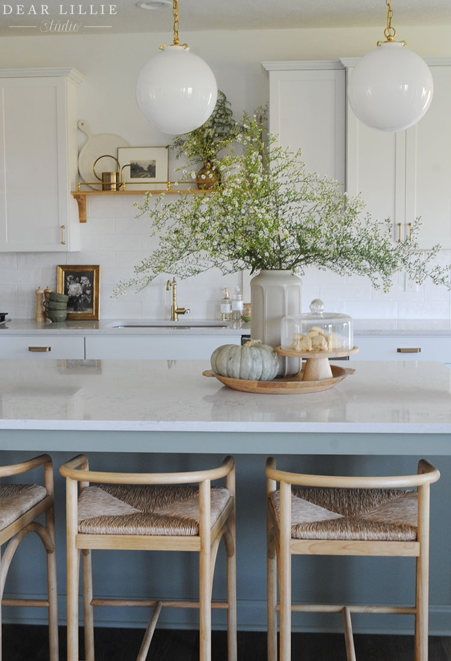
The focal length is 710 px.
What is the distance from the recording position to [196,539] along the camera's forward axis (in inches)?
73.9

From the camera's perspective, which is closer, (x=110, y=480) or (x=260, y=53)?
(x=110, y=480)

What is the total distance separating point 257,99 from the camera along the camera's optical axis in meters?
4.82

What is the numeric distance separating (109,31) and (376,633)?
4032 millimetres

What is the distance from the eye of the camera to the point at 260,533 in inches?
99.0

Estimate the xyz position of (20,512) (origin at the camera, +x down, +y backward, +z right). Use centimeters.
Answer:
(54, -210, -60)

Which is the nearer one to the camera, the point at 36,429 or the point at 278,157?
the point at 36,429

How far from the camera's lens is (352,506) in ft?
6.70

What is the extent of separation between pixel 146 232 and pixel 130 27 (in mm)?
1339

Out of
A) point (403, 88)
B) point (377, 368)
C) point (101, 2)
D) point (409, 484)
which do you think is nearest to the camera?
point (409, 484)

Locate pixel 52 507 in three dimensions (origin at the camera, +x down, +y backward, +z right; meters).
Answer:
(0.56, -2.27, -0.55)

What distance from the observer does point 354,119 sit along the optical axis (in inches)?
173

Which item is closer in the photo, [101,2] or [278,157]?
[278,157]

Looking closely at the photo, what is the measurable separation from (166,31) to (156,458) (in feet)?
11.0

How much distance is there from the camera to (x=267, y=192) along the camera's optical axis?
2.51m

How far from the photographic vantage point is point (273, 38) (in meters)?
4.76

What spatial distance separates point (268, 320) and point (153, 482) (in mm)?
968

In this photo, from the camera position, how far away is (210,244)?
8.25 ft

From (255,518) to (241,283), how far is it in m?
2.63

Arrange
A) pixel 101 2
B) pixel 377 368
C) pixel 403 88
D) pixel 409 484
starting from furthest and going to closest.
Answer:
1. pixel 101 2
2. pixel 377 368
3. pixel 403 88
4. pixel 409 484

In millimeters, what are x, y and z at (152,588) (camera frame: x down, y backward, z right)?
(933, -2576, -264)

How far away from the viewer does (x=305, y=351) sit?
2.34 metres

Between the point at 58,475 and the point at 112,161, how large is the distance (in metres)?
2.89
